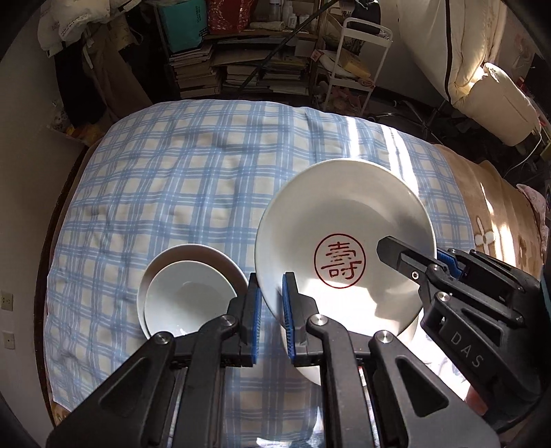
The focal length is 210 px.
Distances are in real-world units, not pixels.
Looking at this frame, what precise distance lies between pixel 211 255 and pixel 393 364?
192mm

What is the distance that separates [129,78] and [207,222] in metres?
0.92

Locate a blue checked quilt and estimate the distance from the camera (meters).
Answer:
(192, 179), 0.314 meters

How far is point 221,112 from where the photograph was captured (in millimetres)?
374

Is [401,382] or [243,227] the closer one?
[401,382]

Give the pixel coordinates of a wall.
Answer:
[21, 206]

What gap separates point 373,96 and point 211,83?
990 mm

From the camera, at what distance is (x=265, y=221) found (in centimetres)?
11.7

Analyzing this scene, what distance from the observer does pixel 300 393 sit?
0.21 meters

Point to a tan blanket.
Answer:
(498, 214)

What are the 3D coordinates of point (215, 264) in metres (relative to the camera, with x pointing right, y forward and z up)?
(-0.060, 0.212, -0.041)

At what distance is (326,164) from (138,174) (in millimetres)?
331

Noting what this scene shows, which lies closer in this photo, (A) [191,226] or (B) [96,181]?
(A) [191,226]

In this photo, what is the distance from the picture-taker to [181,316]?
20.1cm

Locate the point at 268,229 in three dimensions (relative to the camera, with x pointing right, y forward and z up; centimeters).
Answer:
(-0.2, 11.9, -0.3)

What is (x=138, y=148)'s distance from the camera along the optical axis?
33.9 cm

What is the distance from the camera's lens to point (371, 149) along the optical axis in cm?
34.9

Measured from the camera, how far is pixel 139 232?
0.27 metres

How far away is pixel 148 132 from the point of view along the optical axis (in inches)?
14.03

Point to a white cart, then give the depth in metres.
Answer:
(358, 59), 0.630 metres
